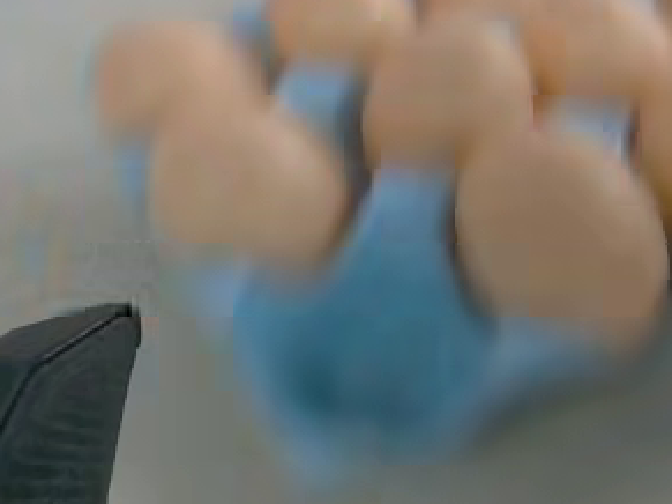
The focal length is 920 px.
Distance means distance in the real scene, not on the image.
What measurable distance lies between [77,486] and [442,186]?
113mm

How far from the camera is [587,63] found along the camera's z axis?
190mm

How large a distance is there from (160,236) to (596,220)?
86 millimetres

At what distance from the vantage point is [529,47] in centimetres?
20.0

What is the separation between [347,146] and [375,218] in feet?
0.08

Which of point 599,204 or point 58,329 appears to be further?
point 599,204

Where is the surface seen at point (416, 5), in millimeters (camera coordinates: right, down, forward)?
(20, -62, 230)

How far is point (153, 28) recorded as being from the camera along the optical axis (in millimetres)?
215

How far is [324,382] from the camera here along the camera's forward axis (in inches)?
6.79

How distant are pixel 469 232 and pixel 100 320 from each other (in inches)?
3.75

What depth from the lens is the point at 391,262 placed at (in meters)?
0.17

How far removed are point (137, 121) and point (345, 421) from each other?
8.3cm

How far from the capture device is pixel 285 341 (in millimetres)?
174

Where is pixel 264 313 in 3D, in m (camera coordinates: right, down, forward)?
(-0.014, 0.012, 0.174)

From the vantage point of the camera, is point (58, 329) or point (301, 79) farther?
point (301, 79)

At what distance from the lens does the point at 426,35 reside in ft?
0.64

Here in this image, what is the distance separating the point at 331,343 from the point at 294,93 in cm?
5.9

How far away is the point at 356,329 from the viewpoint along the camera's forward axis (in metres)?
0.17

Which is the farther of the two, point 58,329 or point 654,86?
point 654,86

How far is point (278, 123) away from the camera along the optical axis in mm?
190

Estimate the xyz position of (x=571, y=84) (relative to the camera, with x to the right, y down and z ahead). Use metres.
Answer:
(0.049, -0.035, 0.190)
